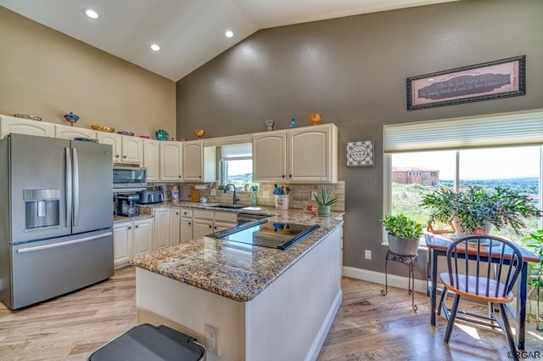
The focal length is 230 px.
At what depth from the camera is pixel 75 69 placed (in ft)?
11.2

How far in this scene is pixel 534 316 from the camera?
7.24 ft

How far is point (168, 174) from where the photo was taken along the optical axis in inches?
165

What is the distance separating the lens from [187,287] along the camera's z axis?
43.8 inches

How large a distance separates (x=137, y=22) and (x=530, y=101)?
482 cm

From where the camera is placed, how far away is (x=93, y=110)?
3596 millimetres

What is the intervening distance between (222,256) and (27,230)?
2359 millimetres

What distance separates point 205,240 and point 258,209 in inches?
67.5

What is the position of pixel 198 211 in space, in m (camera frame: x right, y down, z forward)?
(-1.19, 0.49, 3.68)

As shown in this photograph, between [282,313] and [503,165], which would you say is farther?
[503,165]

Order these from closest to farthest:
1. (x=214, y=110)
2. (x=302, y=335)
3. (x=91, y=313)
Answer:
(x=302, y=335) < (x=91, y=313) < (x=214, y=110)

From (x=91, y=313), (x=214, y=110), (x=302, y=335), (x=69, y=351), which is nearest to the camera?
(x=302, y=335)

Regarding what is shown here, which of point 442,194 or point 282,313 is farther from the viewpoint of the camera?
point 442,194

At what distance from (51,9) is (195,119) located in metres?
2.28

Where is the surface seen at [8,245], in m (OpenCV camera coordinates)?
(-2.61, 0.64, 2.26)

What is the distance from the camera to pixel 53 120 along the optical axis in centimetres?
318

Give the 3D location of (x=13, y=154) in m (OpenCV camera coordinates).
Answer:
(-2.49, -0.25, 2.19)

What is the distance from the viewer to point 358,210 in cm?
306

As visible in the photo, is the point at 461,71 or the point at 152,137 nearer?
the point at 461,71

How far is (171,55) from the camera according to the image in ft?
13.2

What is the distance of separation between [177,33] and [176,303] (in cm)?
391

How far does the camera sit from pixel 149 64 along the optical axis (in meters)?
4.15

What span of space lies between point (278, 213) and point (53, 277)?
259 centimetres
